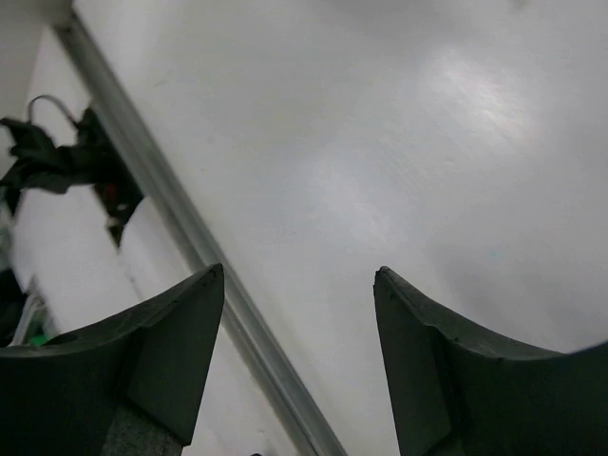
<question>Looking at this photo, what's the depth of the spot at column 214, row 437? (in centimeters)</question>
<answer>54.7 cm.</answer>
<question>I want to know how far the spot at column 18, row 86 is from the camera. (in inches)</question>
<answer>28.2 in.</answer>
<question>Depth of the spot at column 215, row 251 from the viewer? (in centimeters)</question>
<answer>48.9 cm.</answer>
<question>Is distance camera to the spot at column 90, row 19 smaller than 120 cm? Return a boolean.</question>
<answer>True</answer>
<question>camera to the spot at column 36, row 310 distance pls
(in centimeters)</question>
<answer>92.6 cm.</answer>
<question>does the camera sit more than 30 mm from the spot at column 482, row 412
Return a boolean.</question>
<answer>True</answer>
